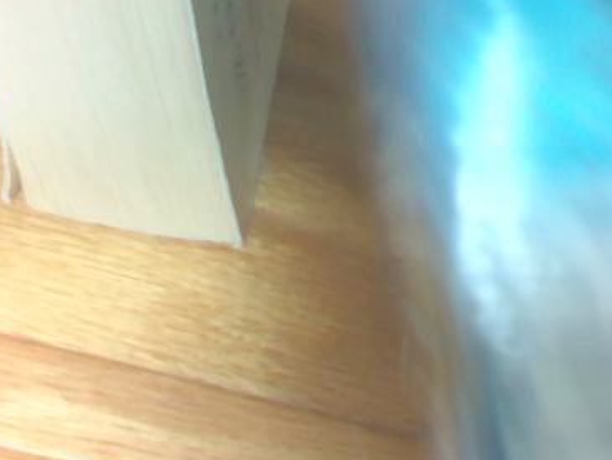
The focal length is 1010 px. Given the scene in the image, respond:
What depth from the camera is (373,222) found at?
191mm

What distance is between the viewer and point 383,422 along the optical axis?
0.566 ft

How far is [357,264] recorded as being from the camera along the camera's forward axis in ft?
0.61

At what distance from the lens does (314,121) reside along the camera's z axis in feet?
0.66

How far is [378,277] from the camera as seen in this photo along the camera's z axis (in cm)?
18.6

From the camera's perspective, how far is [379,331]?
0.18 meters

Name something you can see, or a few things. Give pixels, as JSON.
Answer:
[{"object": "shelf board", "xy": [82, 353]}]
